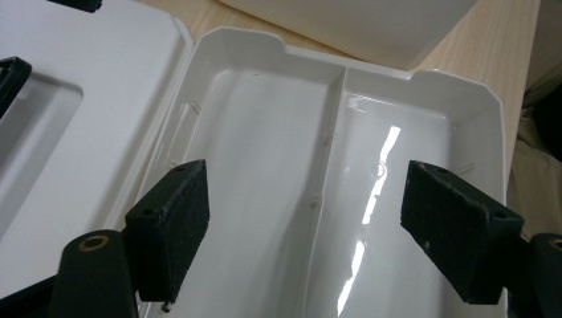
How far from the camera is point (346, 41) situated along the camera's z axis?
0.588 feet

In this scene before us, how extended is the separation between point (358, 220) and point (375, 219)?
0.033 ft

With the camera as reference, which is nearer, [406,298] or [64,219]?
[64,219]

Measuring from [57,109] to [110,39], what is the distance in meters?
0.048

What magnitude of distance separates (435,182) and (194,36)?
0.177m

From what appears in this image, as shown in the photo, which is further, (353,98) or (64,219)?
(353,98)

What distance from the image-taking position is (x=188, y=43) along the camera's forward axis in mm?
170

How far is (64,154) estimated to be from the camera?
13.9 cm

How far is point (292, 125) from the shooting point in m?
0.178

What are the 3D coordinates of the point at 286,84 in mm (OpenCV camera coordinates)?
(5, -48, 186)

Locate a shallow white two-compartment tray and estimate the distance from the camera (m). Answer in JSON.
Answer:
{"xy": [345, 159], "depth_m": 0.173}

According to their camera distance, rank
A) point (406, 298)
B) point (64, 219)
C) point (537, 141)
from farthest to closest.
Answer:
point (537, 141), point (406, 298), point (64, 219)

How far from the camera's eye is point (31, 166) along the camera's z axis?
14.7 cm

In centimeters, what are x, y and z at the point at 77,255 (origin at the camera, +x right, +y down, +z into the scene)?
(-4.3, 2.1, 6.1)

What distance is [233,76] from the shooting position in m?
0.186

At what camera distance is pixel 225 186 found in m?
0.165

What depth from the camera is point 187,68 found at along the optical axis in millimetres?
153

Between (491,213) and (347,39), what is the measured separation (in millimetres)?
140
